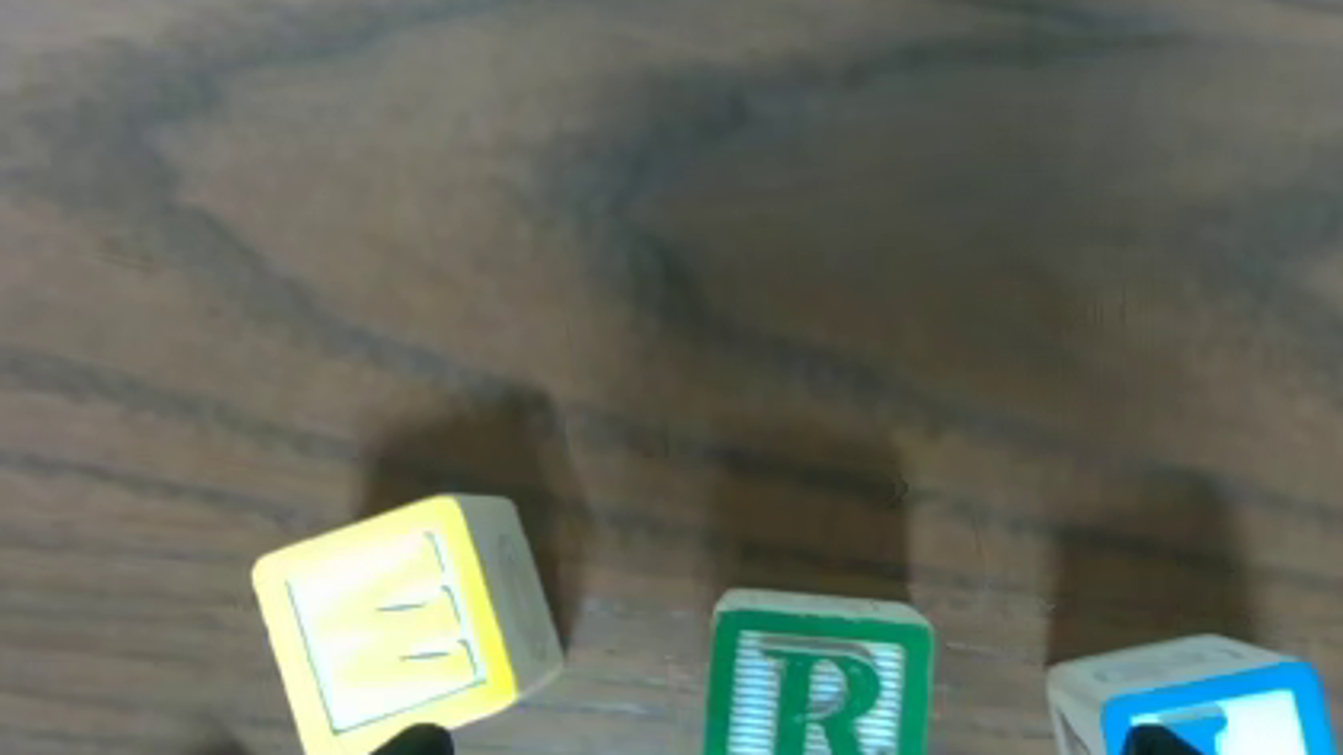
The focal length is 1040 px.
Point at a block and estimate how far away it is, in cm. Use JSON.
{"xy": [407, 622], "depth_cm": 14.0}
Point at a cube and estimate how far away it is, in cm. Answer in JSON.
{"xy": [1203, 686], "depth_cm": 13.9}
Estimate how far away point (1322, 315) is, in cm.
17.4
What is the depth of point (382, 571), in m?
0.141
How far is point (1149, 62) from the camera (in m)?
0.179
